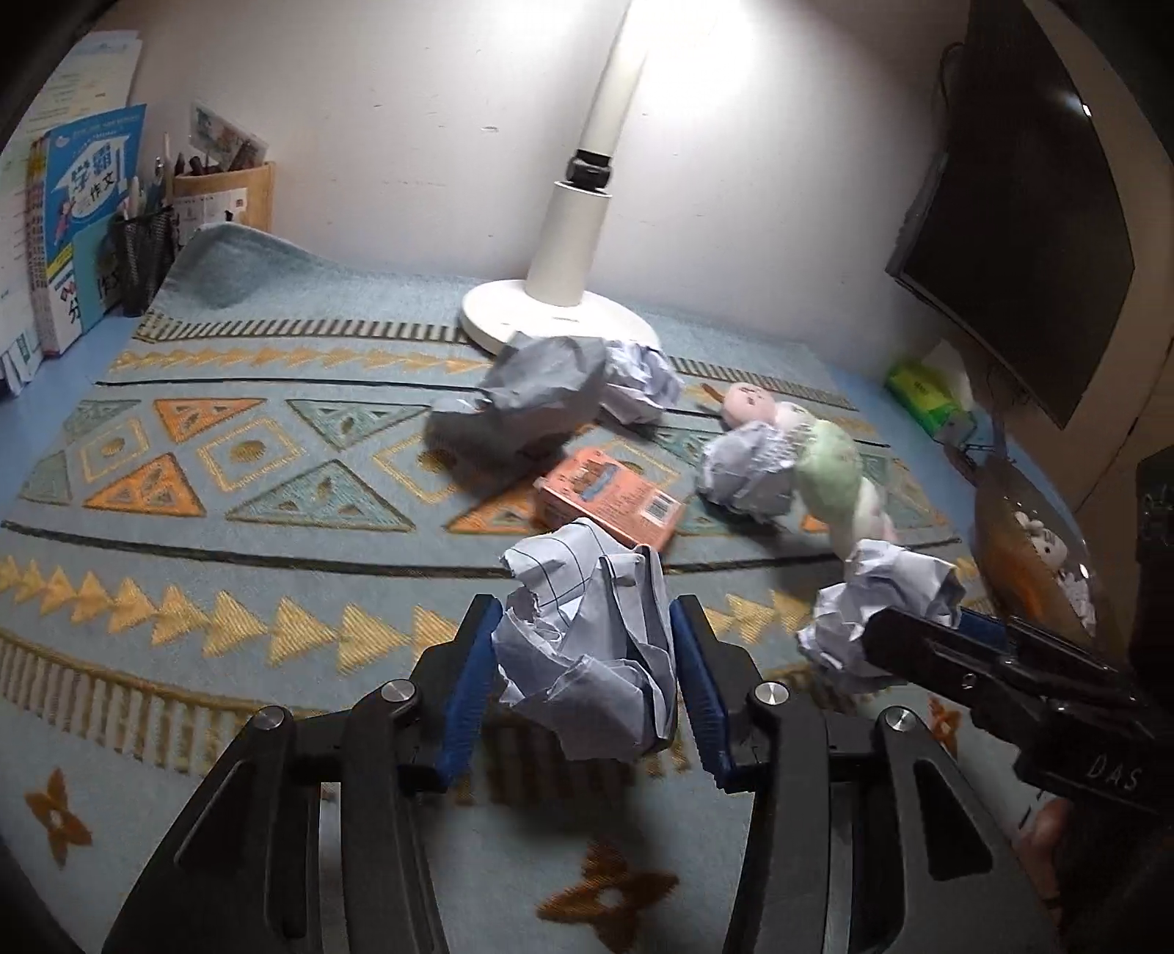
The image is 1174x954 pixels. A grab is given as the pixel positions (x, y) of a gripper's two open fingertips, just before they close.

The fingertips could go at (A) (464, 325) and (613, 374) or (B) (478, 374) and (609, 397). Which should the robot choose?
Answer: B

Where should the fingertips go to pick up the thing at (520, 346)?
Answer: [[465, 370], [597, 446]]

